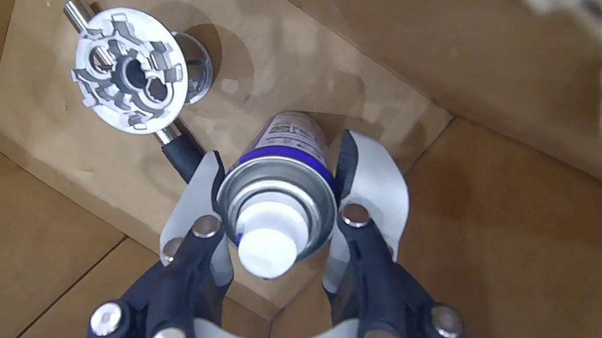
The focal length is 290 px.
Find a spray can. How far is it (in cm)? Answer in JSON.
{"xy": [277, 206], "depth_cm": 8.5}
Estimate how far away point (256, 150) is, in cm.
10.2
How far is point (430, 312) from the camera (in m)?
0.066
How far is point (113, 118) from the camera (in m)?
0.140
